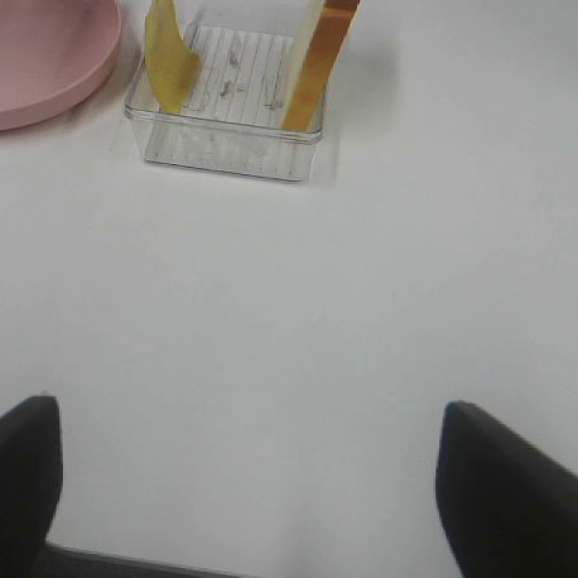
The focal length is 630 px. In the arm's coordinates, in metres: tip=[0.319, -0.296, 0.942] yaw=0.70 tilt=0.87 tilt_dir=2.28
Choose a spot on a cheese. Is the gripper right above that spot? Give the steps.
Cheese: at (321, 37)
Spot straight below the gripper: (245, 558)
Error right in the picture ≈ 0.046 m
Error up in the picture ≈ 0.297 m
Picture right, in the arm's axes = (cos(yaw), sin(yaw)) = (cos(0.70), sin(0.70)) = (0.765, 0.644)
Picture up, in the arm's axes = (-sin(yaw), cos(yaw)) = (-0.644, 0.765)
Move = error right × picture right + error up × picture up = 0.046 × (0.765, 0.644) + 0.297 × (-0.644, 0.765) = (-0.156, 0.257) m
New position = tip + move = (0.319, -0.296) + (-0.156, 0.257) = (0.163, -0.039) m
Length of the move = √((-0.156)² + 0.257²) = 0.301 m
Lined up (within 0.02 m)? 0.301 ≥ 0.02, so no
